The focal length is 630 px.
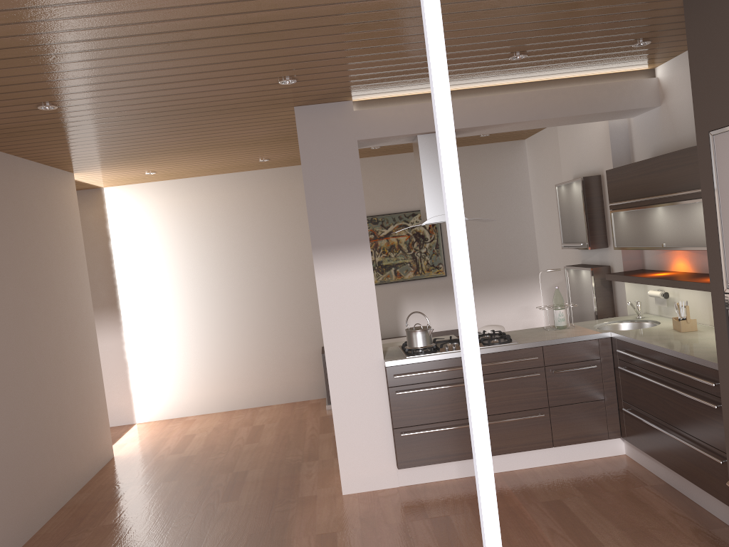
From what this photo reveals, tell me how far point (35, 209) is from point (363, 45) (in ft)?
10.7

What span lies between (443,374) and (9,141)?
11.0ft

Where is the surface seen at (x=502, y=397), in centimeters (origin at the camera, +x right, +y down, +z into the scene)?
(95, 86, 437)

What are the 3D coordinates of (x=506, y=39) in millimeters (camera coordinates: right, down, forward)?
(750, -1235, 3333)

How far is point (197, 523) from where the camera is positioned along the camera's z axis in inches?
166

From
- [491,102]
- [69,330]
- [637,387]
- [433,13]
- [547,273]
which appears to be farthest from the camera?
[547,273]

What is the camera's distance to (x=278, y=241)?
723cm

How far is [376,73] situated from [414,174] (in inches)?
144

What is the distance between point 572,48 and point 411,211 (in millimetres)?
3737

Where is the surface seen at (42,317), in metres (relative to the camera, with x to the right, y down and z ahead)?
(-2.50, 0.34, 4.90)

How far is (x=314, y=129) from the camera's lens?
4.30 meters

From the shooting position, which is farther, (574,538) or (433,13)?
(574,538)

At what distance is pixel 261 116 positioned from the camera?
4.46 metres

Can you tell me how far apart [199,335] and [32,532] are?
3.09 metres

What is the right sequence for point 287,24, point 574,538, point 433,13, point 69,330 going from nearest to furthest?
point 433,13, point 287,24, point 574,538, point 69,330

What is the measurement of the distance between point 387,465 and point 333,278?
53.6 inches

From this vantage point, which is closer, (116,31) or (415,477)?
(116,31)

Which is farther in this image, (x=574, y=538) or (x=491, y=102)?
(x=491, y=102)

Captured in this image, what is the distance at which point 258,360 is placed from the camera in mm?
7270

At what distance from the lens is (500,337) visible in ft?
15.2

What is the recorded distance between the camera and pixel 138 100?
3.65m

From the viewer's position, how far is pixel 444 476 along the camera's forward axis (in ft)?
14.6

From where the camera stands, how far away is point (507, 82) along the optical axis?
4.32m
